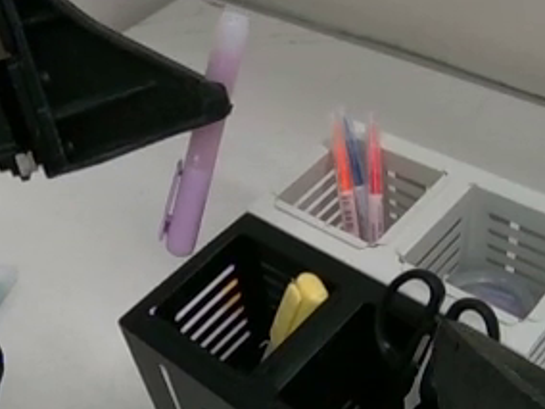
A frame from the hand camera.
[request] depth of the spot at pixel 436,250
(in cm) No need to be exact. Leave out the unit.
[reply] 45
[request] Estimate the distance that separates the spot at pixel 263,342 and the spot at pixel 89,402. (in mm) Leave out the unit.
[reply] 137
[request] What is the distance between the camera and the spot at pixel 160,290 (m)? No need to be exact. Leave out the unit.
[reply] 0.42
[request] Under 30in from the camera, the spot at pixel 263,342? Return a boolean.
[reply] True
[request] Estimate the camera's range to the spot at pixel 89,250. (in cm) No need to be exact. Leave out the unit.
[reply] 65
